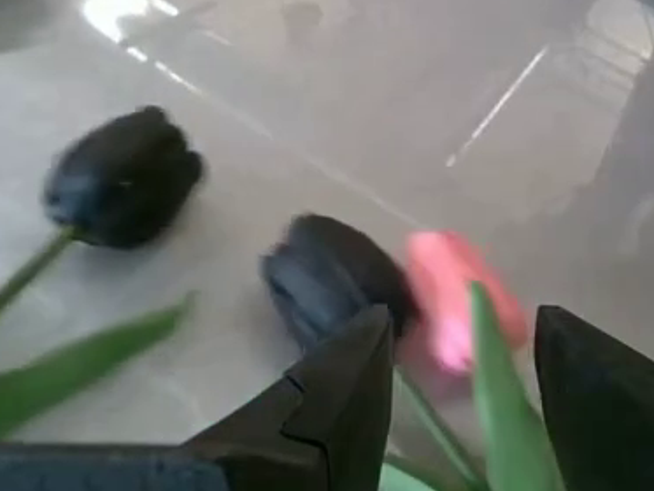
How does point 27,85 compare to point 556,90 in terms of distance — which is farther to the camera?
point 556,90

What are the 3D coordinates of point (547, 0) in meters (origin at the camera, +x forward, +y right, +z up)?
(0.347, 0.143, 0.159)

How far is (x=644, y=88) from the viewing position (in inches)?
11.92

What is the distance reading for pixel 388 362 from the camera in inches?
3.49

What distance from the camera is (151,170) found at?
0.571ft

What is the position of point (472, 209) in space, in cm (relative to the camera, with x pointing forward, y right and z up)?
(22.2, 5.8, 1.4)

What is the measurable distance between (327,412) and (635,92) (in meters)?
0.311

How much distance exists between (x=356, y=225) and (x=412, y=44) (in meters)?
0.130

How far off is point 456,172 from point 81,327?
14.7cm

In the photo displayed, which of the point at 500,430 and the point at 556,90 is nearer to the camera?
the point at 500,430

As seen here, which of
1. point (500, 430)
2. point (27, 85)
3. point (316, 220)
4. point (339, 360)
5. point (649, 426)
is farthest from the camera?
point (27, 85)

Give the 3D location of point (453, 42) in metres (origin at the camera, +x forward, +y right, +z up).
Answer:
(0.295, 0.067, 0.108)

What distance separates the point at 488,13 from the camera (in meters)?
0.323

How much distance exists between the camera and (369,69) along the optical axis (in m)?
0.268

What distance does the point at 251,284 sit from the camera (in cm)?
18.6

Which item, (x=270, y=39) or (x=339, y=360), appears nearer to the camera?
(x=339, y=360)

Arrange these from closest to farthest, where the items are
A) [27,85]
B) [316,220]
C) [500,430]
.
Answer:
1. [500,430]
2. [316,220]
3. [27,85]

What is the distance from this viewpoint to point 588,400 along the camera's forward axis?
7.5 centimetres

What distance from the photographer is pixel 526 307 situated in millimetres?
195

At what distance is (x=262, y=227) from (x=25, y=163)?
79 mm

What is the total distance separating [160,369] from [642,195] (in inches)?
8.46

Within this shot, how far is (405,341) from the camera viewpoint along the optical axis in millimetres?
158

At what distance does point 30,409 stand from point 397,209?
0.129 m
